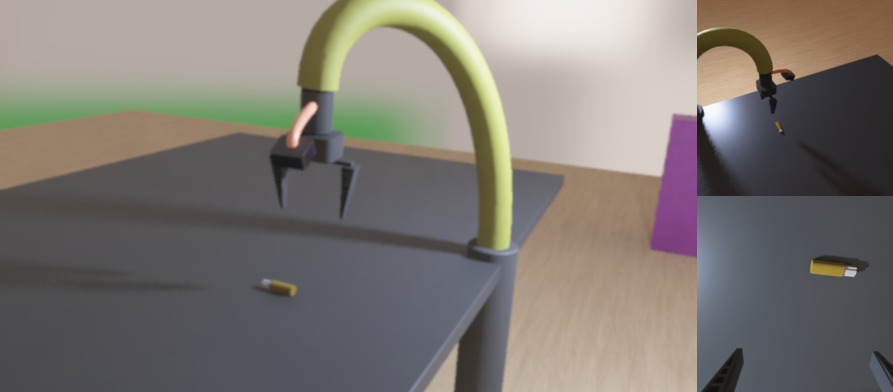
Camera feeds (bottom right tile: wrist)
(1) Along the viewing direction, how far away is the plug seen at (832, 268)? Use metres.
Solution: Approximately 0.218 m.
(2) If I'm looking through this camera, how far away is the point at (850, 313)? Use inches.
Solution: Approximately 10.4 in.
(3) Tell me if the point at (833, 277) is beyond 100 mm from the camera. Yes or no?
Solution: Yes.
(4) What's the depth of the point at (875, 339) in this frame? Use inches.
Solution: Approximately 11.3 in.
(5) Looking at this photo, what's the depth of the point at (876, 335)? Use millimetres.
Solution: Approximately 284 mm.
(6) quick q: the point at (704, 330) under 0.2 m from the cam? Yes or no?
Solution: No.
